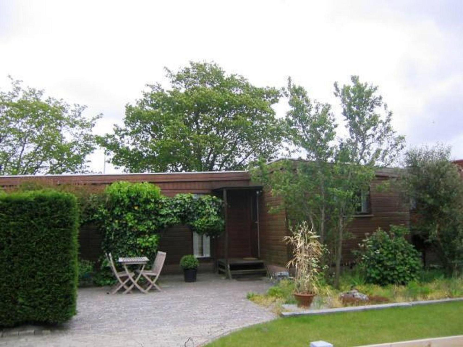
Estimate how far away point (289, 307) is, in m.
7.953
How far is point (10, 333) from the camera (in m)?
6.504
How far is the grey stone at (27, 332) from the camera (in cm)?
655.1
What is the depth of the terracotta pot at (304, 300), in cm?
789.1
